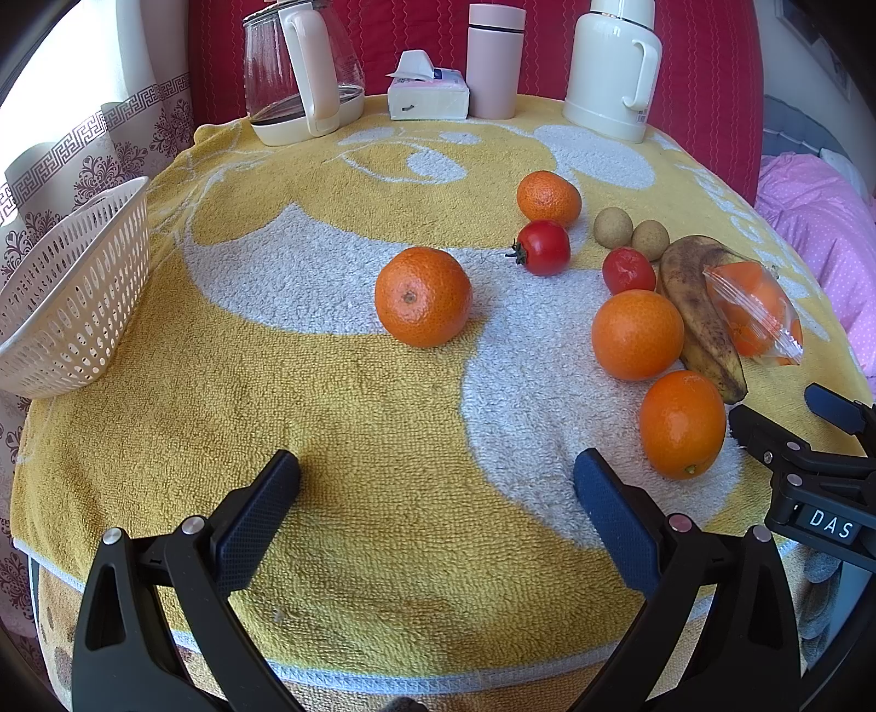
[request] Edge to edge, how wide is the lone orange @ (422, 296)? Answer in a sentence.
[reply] The lone orange @ (422, 296) is approximately 3.7 centimetres in width.
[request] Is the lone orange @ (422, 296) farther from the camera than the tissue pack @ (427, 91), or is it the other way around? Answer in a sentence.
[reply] Comparing how far the lone orange @ (422, 296) and the tissue pack @ (427, 91) are from the camera, the farther is the tissue pack.
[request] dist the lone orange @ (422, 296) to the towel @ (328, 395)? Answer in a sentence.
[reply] Between the lone orange @ (422, 296) and the towel @ (328, 395), the distance is 5.3 centimetres.
